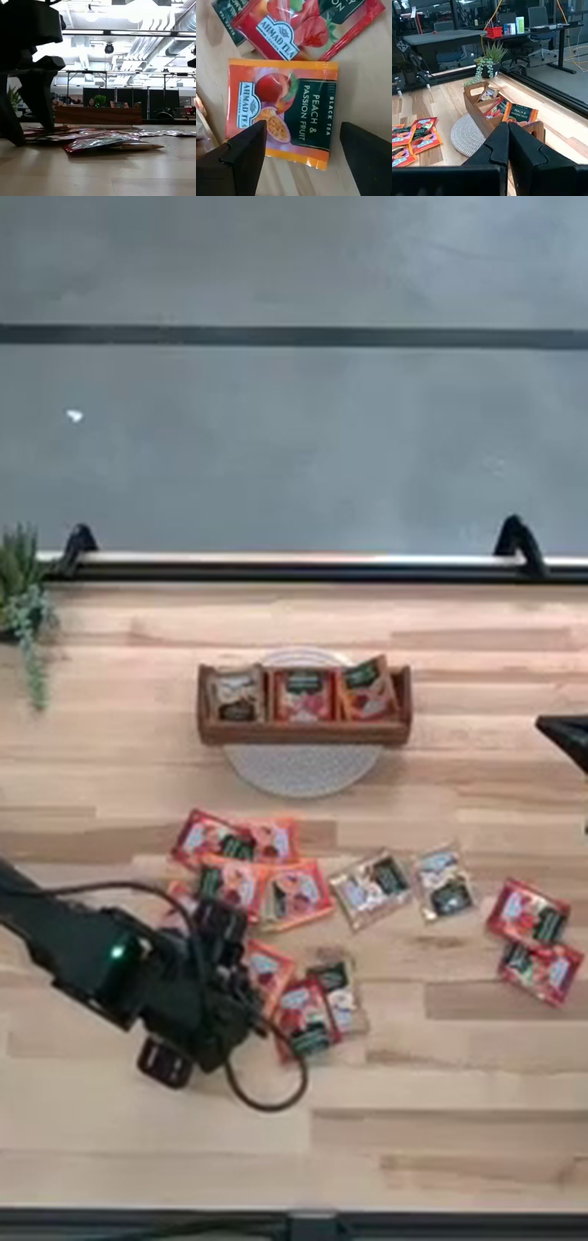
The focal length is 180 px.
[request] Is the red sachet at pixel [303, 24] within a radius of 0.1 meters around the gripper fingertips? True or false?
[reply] true
